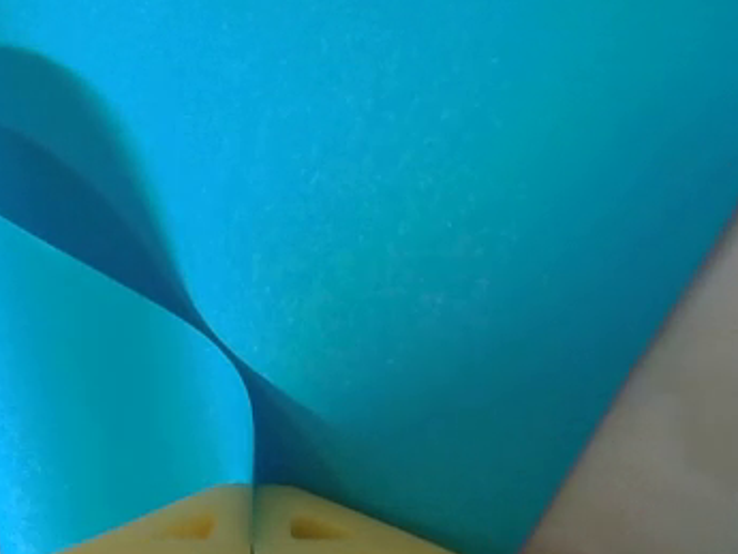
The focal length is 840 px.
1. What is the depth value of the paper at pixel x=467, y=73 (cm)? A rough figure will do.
Around 8 cm
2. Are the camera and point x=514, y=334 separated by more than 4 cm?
Yes
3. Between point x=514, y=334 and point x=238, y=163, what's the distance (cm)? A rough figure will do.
Around 3 cm
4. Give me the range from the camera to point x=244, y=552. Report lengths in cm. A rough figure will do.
Around 7 cm
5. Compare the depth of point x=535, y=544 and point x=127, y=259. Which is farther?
Point x=127, y=259
